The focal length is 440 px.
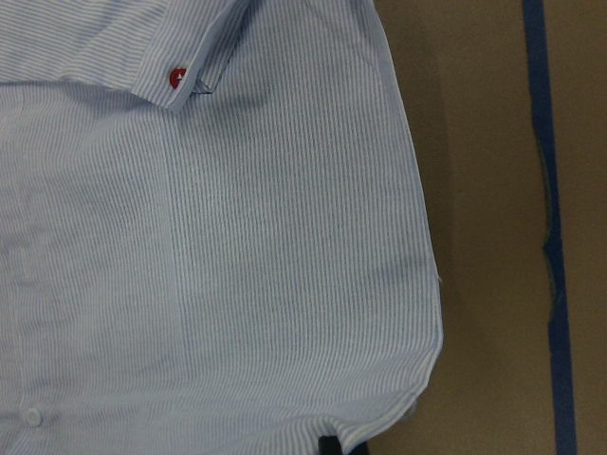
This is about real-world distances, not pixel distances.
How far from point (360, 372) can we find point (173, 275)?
0.406 ft

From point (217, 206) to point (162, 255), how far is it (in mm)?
47

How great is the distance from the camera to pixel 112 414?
0.921ft

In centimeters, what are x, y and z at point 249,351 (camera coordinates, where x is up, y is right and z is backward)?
(-7.4, -3.2, -25.8)

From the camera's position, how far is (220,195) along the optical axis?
0.844ft

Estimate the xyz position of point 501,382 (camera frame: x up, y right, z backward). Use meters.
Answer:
(-0.084, 0.105, -0.235)

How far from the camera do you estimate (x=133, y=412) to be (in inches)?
10.89

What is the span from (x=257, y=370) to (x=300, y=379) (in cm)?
2.7

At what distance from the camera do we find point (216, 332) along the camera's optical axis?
0.857 ft

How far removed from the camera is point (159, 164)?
264mm

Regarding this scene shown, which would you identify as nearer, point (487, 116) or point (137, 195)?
point (487, 116)

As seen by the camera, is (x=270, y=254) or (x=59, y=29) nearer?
(x=270, y=254)

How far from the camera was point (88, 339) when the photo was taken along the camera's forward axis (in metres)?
0.281

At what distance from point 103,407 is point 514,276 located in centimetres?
26.2

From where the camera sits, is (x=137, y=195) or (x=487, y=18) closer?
(x=487, y=18)

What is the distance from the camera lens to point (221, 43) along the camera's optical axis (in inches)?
9.86

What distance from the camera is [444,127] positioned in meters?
0.235

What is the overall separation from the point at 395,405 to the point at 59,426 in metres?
0.232

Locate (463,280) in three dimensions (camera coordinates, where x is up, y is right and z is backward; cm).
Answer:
(-2.9, 8.5, -23.6)

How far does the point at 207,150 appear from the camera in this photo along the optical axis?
0.848 ft

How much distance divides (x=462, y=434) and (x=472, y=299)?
76 mm
